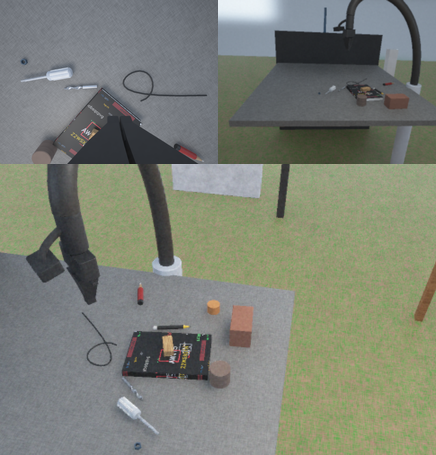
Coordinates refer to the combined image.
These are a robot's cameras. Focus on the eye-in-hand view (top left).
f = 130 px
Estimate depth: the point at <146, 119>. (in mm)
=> 355 millimetres
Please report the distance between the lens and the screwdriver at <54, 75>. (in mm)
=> 305 millimetres
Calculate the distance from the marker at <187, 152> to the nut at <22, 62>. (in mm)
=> 478 millimetres
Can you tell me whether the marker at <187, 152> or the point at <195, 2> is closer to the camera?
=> the point at <195, 2>
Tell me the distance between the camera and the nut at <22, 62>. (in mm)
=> 318 millimetres
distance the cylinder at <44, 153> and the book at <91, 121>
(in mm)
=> 132 millimetres
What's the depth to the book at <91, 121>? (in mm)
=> 337 millimetres
